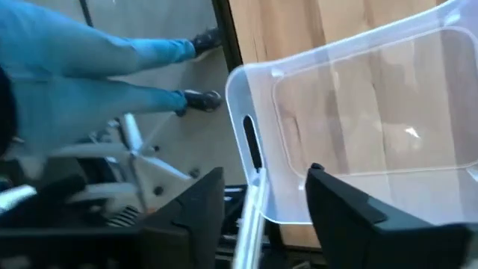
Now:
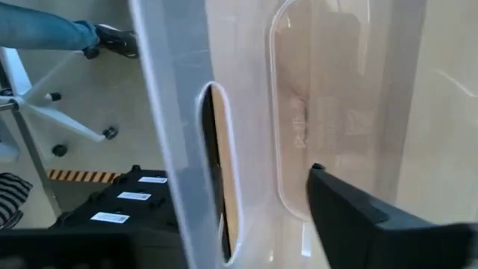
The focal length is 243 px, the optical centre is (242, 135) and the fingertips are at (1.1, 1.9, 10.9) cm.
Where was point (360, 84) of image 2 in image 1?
[320, 112]
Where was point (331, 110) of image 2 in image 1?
[309, 122]
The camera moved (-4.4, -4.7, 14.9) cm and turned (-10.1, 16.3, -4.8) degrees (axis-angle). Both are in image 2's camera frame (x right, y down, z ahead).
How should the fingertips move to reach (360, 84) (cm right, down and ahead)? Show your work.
Match in image 1: (320, 112)
Lens distortion: small
With the camera's turn undone = (320, 112) rotated by (10.1, -16.3, 4.8) degrees = (253, 73)
Parallax in x = 253 - 360 = -107 px
Pixels from centre = 253 - 242 = 11 px
Depth = (focal length * move right - pixels from centre * move ahead) / parallax = (243 * (-4.4) - 11 * 14.9) / (-107) = (-1069.2 - 163.9) / (-107) = -1233.1 / (-107) = 11.5 cm
Right of the camera = (x - centre x) * depth / focal length = (360 - 242) * 11.5 / 243 = 5.6 cm
Down from the camera = (y - centre y) * depth / focal length = (84 - 135) * 11.5 / 243 = -2.4 cm
Offset = (right, down, depth) - fingertips = (5.6, -2.4, 11.5) - (1.1, 1.9, 10.9) = (4.5, -4.3, 0.6) cm
Between the fingers? no
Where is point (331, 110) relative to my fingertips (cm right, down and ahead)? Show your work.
Match in image 1: (309, 122)
Lens distortion: small
With the camera's turn undone = (309, 122) rotated by (10.1, -16.3, 4.8) degrees = (241, 82)
Parallax in x = 241 - 331 = -90 px
Pixels from centre = 241 - 242 = -1 px
Depth = (focal length * move right - pixels from centre * move ahead) / parallax = (243 * (-4.4) - (-1) * 14.9) / (-90) = (-1069.2 - (-14.9)) / (-90) = -1054.3 / (-90) = 11.7 cm
Right of the camera = (x - centre x) * depth / focal length = (331 - 242) * 11.7 / 243 = 4.3 cm
Down from the camera = (y - centre y) * depth / focal length = (110 - 135) * 11.7 / 243 = -1.2 cm
Offset = (right, down, depth) - fingertips = (4.3, -1.2, 11.7) - (1.1, 1.9, 10.9) = (3.2, -3.1, 0.8) cm
Between the fingers? no
